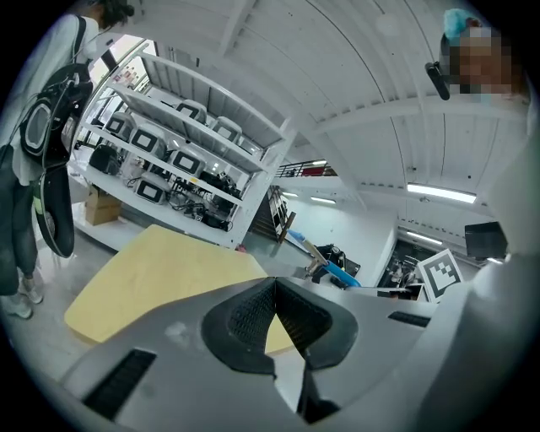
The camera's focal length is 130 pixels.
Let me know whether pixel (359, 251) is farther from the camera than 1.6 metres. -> Yes.
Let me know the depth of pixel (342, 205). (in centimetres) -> 438.6 centimetres.
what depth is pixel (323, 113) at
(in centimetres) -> 172.3 centimetres.
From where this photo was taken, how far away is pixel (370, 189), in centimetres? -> 270.7 centimetres.
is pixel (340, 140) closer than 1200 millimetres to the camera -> No.
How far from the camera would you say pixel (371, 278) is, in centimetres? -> 279.4 centimetres.
